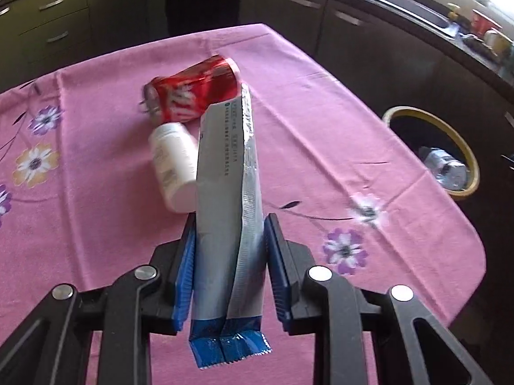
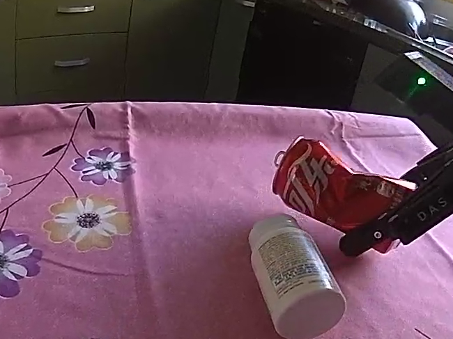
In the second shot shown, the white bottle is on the right.
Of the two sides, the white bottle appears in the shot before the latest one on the left.
